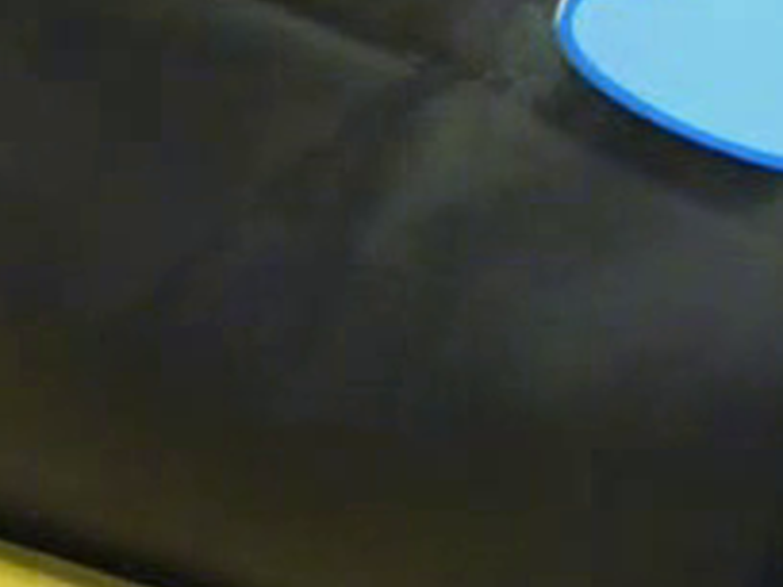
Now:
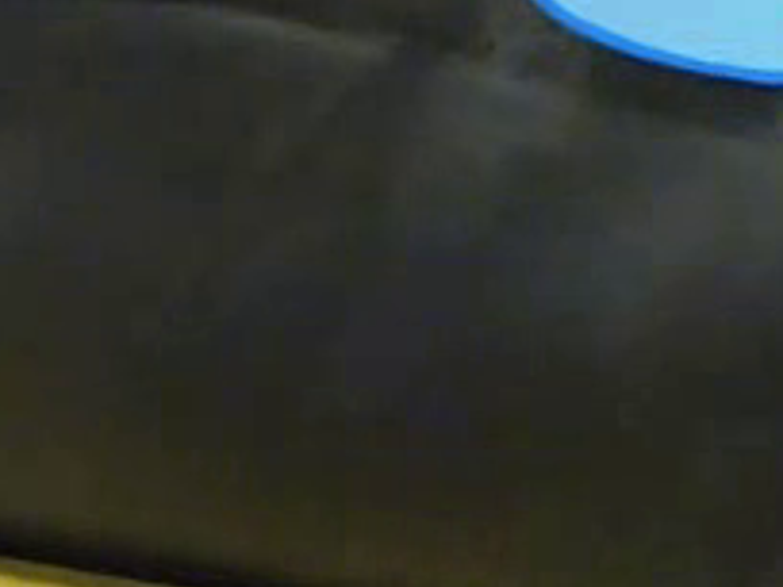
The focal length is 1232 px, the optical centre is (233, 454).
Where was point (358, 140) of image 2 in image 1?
[361, 153]
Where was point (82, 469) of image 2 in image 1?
[17, 437]
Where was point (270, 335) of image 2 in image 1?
[232, 331]
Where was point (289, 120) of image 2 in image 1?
[298, 123]
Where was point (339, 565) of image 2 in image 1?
[252, 568]
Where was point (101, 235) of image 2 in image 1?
[87, 206]
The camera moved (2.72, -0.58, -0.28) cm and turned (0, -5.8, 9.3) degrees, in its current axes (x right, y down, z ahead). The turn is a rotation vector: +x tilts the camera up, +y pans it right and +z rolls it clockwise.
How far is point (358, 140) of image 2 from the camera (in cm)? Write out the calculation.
Match in image 1: (361, 153)
Lens distortion: too large to triangulate
Estimated depth ≈ 49.8 cm
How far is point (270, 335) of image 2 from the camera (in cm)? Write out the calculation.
Match in image 1: (232, 331)
Lens distortion: too large to triangulate
Estimated depth ≈ 53.9 cm
